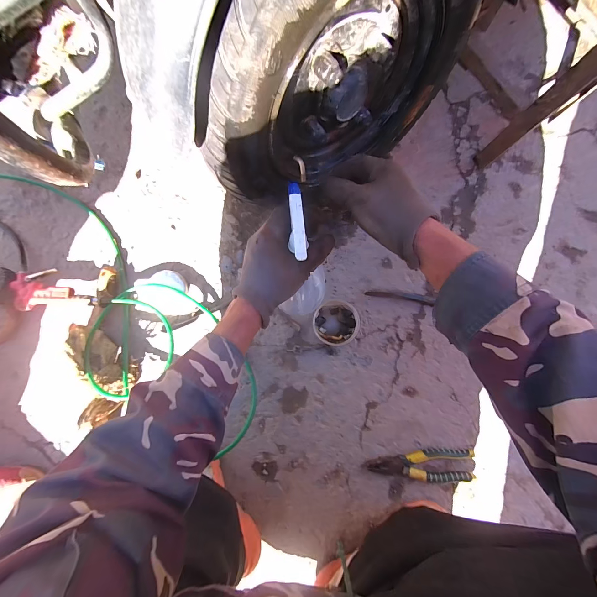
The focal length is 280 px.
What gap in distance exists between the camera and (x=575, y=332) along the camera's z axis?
0.213 m

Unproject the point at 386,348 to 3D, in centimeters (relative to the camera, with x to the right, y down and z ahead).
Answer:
(17.2, 9.8, 55.0)

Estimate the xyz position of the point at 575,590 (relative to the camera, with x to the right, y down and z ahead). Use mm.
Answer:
(201, 212, 204)

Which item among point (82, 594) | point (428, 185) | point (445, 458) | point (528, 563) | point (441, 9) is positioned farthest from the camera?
point (428, 185)

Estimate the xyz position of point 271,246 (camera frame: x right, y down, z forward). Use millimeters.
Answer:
(-32, -61, 332)

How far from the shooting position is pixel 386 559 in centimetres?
37.9

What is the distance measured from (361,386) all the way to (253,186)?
409mm

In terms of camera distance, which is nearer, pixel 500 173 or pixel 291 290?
pixel 291 290

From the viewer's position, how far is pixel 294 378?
557mm

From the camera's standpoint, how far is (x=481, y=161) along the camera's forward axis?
547 mm

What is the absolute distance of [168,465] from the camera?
10.66 inches

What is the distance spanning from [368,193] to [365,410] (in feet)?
1.351

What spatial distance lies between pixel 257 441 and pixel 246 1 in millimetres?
593

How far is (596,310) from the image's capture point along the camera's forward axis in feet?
1.784

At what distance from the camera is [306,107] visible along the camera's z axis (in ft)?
1.067

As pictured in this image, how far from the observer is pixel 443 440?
1.758ft

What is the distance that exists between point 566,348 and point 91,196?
79.0 cm

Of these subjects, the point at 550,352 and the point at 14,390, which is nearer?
the point at 550,352

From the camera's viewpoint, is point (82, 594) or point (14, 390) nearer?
point (82, 594)

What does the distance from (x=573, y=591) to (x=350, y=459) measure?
35.6 centimetres

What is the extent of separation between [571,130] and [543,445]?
2.221ft

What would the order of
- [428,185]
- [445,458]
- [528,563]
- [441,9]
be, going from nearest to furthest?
1. [528,563]
2. [441,9]
3. [445,458]
4. [428,185]

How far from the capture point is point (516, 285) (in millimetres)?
236
